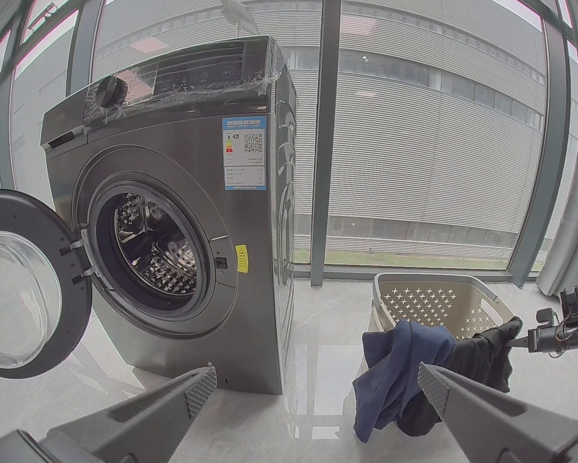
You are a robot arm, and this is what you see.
Question: Along the viewing direction, how far away is the surface at (x=457, y=158)? A rough figure will do. Say it as you would aloud.
Answer: ninety-seven centimetres

Question: Can you tell me which is farther away, the surface at (x=477, y=222) or the surface at (x=270, y=304)?
Answer: the surface at (x=477, y=222)

Question: how far away is the surface at (x=327, y=370) from the camera in this shot
A rough figure will do. Say it as you would aloud.
Answer: sixty-four centimetres

